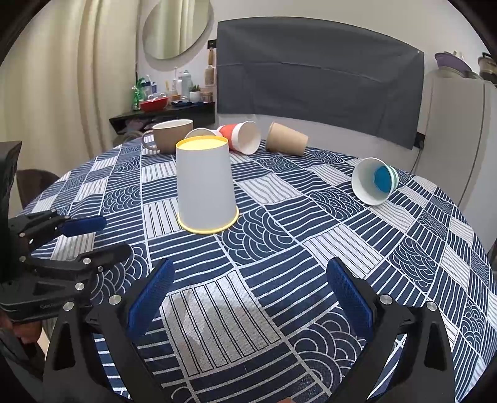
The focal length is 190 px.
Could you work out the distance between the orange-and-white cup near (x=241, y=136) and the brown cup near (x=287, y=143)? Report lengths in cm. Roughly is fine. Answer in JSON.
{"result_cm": 10}
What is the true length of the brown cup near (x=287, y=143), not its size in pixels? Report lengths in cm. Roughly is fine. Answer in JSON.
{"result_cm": 9}
